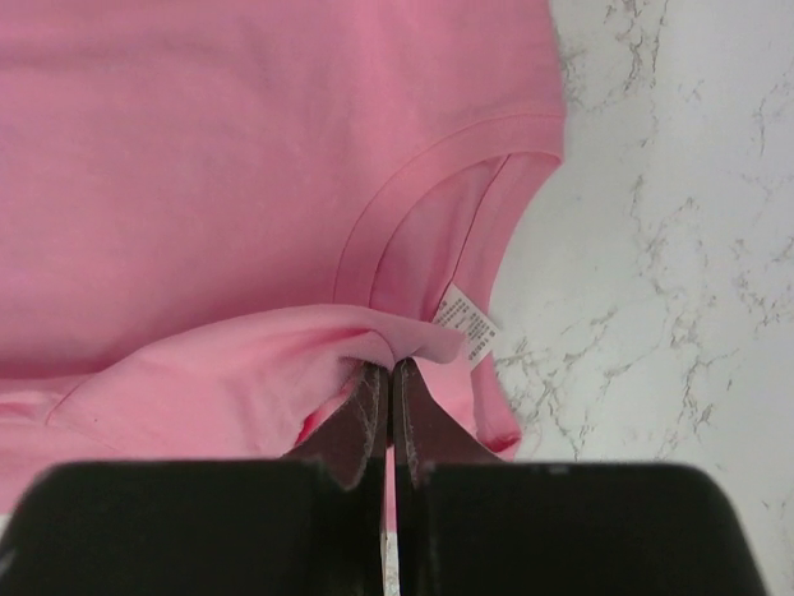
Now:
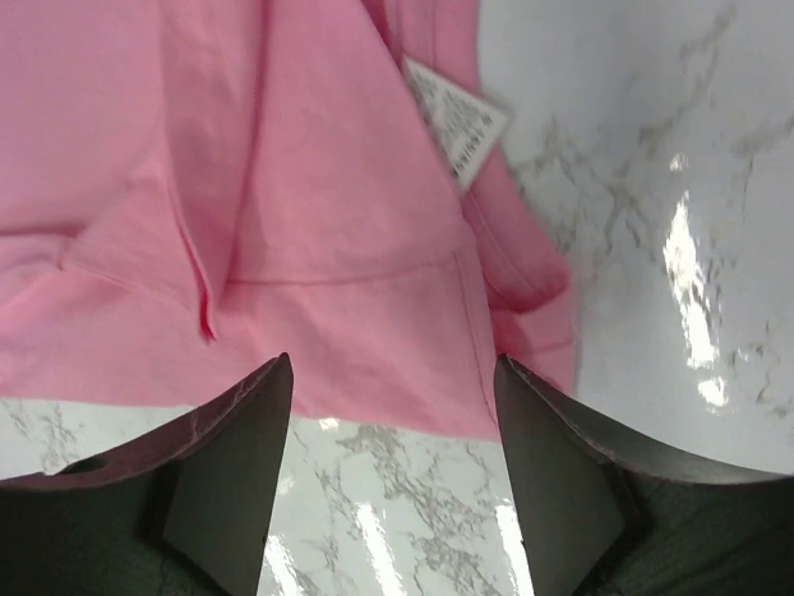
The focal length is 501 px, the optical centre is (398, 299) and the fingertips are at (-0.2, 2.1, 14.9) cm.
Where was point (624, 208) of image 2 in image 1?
[549, 393]
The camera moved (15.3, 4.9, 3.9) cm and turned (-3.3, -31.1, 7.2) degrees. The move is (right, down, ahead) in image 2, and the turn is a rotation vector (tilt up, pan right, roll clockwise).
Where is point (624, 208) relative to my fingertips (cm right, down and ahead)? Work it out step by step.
Same point in image 1: (549, 393)
Lens distortion: small
Without the rotation = (549, 393) rotated by (3.3, 31.1, -7.2) degrees = (963, 347)
Shift in x = 963 - 624 = 339 px
Pixels from centre = 963 - 398 = 565 px
Depth = (focal length * move right - pixels from centre * move ahead) / shift = (501 * 15.3 - 565 * 3.9) / 339 = (7665.3 - 2203.5) / 339 = 5461.8 / 339 = 16.1 cm
Right of the camera = (x - centre x) * depth / focal length = (624 - 398) * 16.1 / 501 = 7.3 cm
Down from the camera = (y - centre y) * depth / focal length = (208 - 299) * 16.1 / 501 = -2.9 cm
From the fingertips = (right, down, depth) - fingertips = (7.3, -2.9, 16.1) - (-0.2, 2.1, 14.9) = (7.5, -5.0, 1.2) cm
Is that point where the fingertips would close? no
